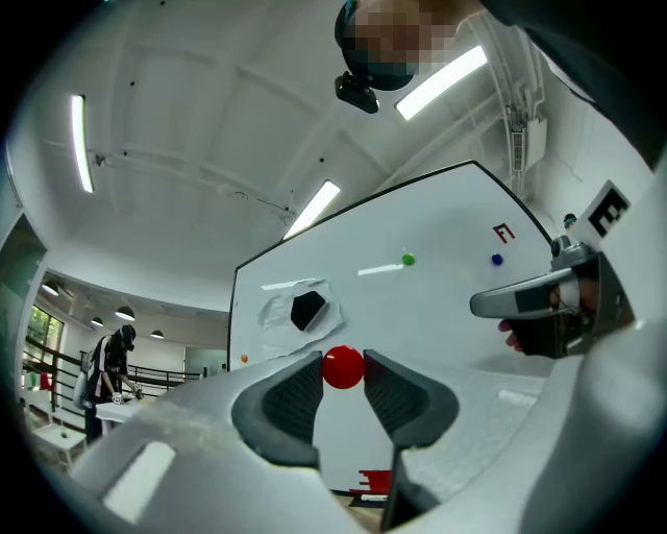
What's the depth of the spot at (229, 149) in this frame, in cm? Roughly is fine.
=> 167 cm.
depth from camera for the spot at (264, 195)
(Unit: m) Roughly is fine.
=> 2.41 m.
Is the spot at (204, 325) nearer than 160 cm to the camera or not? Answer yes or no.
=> No.
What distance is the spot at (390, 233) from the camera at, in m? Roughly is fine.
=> 0.46 m.
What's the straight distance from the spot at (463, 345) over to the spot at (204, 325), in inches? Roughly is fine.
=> 183 in.
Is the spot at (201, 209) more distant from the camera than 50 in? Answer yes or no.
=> Yes.
